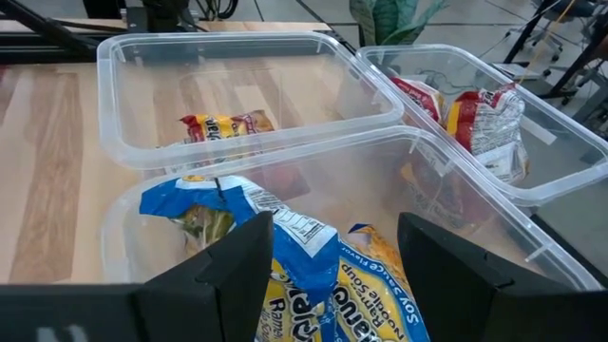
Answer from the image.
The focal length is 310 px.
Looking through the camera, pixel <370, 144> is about 263 millimeters away.
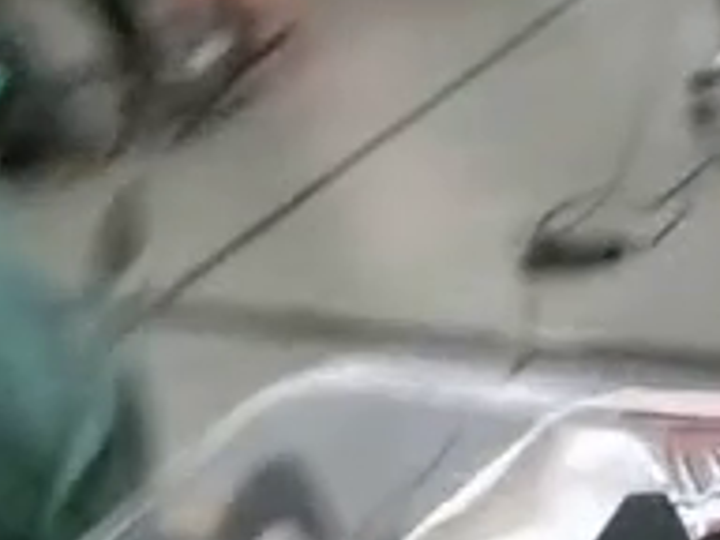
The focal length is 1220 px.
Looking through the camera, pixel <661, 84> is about 3422 millimeters away.
